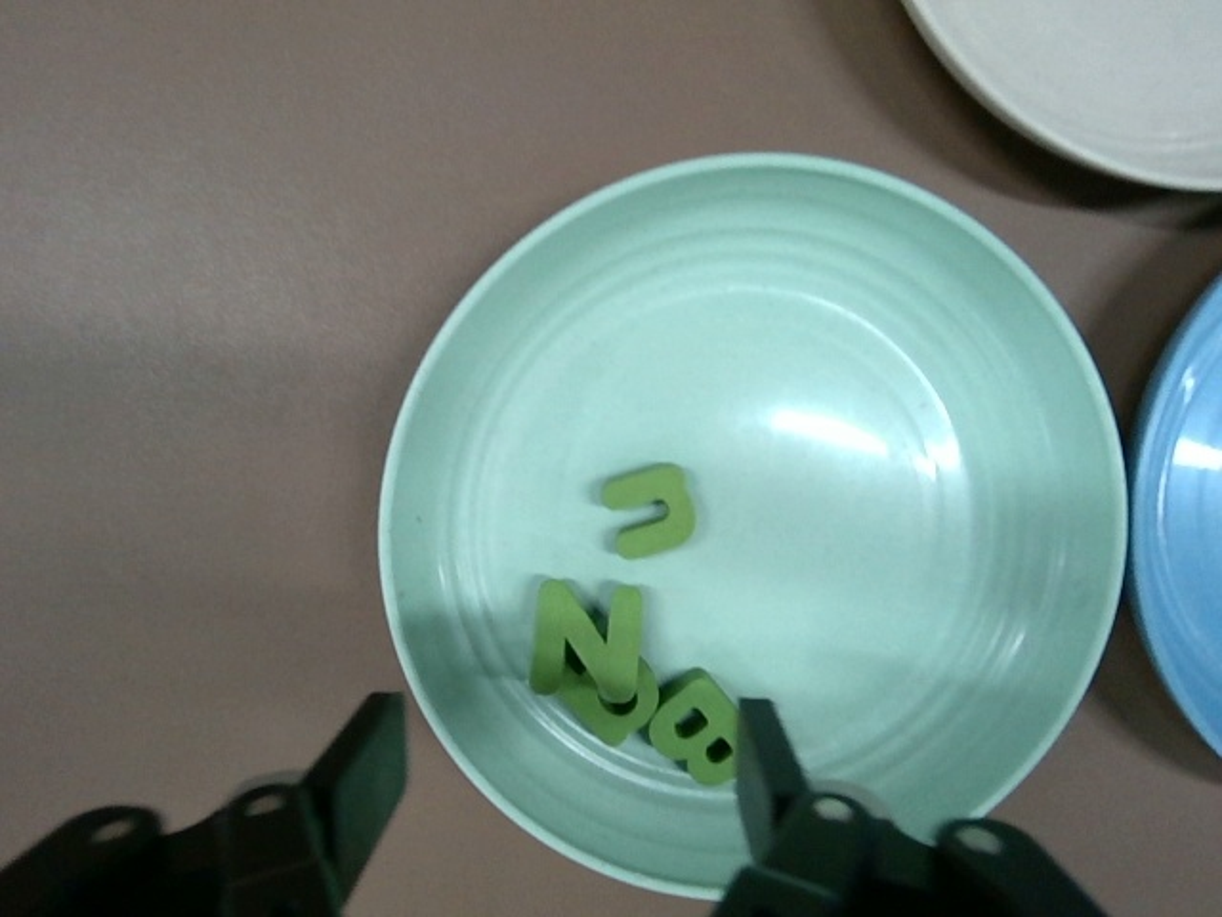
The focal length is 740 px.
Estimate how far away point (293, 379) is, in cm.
21.0
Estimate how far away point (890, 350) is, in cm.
21.1
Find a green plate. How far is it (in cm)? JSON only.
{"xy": [875, 402], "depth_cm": 21.4}
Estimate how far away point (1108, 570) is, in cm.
19.9
